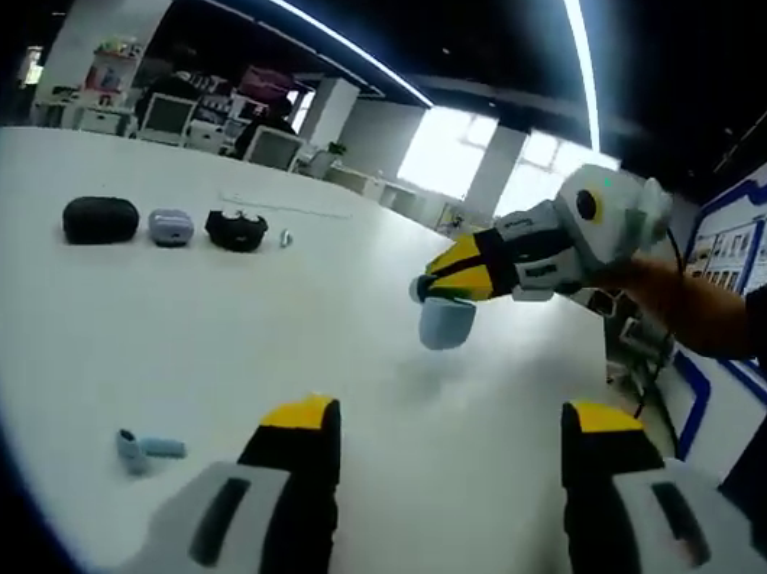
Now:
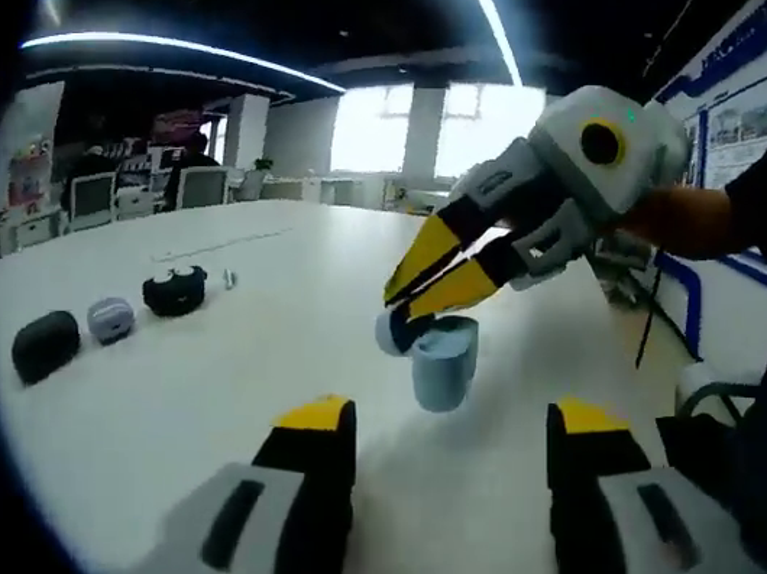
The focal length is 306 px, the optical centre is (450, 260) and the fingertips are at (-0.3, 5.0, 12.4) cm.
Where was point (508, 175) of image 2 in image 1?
[531, 223]
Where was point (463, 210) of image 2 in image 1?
[490, 237]
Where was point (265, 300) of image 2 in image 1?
[311, 271]
